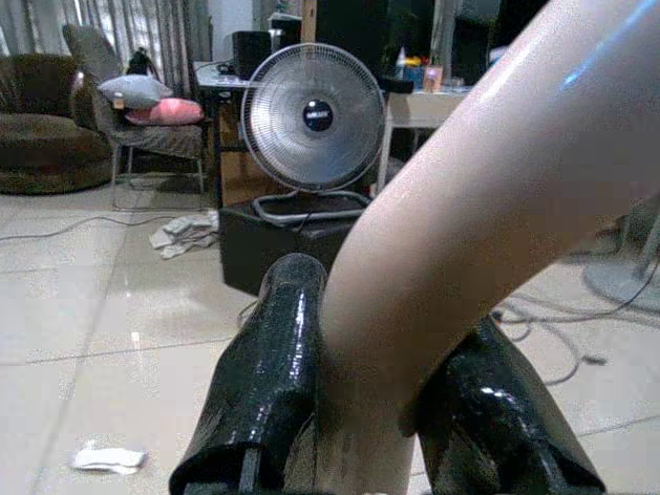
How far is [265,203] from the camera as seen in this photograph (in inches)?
53.28

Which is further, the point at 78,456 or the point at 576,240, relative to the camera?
the point at 78,456

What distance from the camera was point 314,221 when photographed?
1.271m

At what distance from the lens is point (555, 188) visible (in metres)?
0.069

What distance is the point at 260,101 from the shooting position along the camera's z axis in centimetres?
119.6

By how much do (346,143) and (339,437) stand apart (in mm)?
1220

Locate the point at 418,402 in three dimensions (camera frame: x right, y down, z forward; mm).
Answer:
(14, 25, 67)

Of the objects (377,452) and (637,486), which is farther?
(637,486)

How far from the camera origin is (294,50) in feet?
3.941

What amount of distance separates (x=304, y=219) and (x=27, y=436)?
835 mm

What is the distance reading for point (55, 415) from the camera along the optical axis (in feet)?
3.154

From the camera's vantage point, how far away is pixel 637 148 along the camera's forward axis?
0.065m

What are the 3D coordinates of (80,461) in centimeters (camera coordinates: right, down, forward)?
(-51.4, 44.2, 86.7)

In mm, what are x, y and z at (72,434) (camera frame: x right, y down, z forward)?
(-565, 412, 925)

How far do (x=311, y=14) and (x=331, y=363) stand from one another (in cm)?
150.0

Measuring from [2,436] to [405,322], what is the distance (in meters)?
1.180

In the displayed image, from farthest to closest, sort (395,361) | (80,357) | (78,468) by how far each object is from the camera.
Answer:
(80,357), (78,468), (395,361)

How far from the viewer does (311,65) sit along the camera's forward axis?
3.934 ft

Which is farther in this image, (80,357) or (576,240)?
(80,357)

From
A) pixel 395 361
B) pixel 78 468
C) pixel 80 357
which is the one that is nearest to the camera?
pixel 395 361

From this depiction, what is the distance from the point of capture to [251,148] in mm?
1214

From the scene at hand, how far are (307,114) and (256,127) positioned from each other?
0.152m

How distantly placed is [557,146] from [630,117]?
10mm
